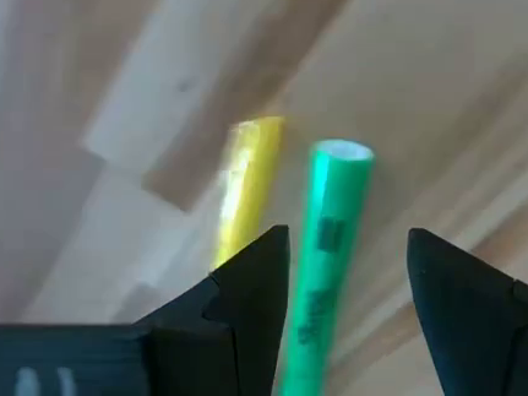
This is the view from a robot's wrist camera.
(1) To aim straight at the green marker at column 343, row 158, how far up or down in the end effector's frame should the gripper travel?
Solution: up 0.021 meters
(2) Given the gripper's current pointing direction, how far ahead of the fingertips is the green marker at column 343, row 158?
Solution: 0.016 meters
